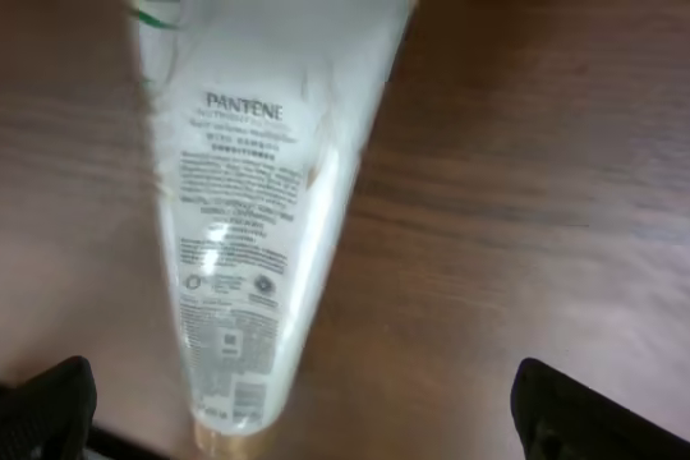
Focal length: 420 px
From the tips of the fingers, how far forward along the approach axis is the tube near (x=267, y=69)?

0.055 m

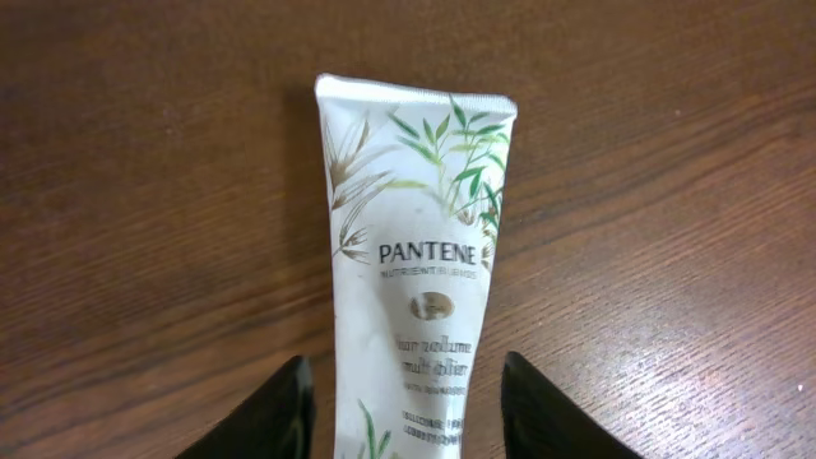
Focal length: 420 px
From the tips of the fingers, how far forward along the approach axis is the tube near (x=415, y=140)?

0.084 m

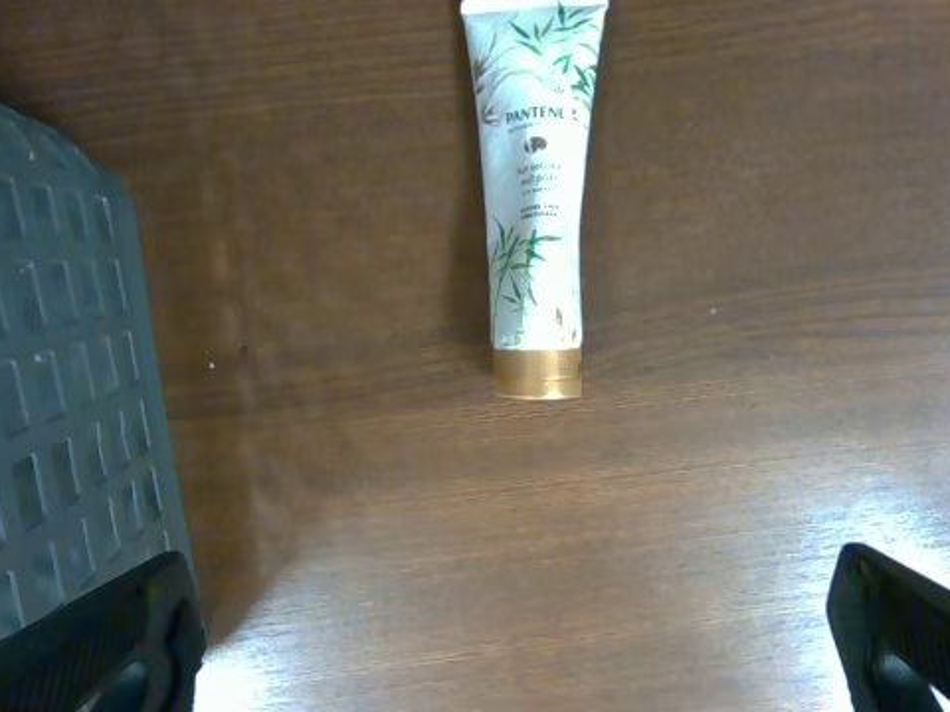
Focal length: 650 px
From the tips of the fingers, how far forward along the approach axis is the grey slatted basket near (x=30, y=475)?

0.127 m

